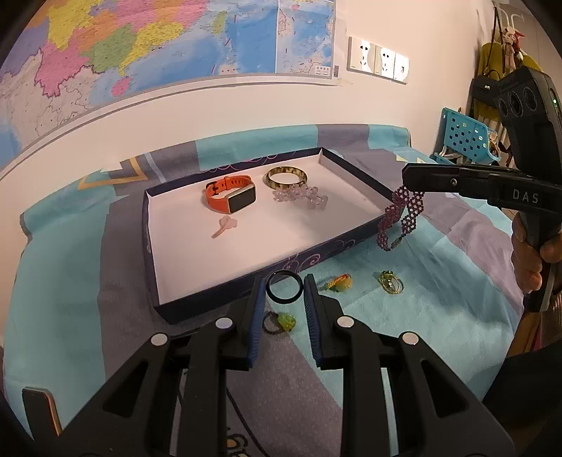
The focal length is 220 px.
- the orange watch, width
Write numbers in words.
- six centimetres
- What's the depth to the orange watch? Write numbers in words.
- twenty-five centimetres
